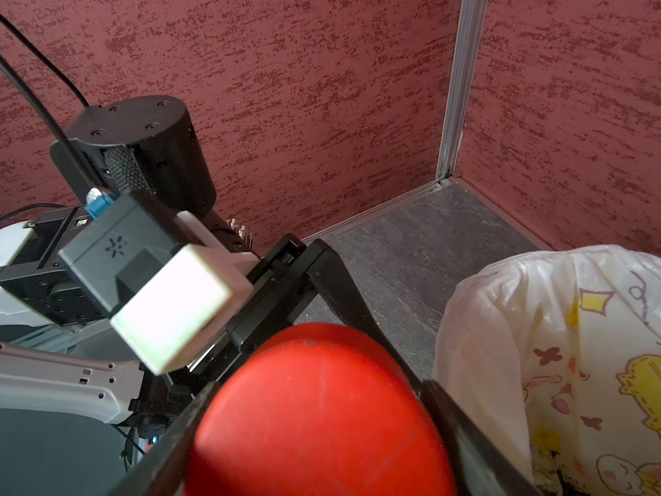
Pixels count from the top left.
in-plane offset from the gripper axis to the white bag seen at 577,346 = right: 0.221 m, down: 0.093 m
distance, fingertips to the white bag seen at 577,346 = 0.266 m
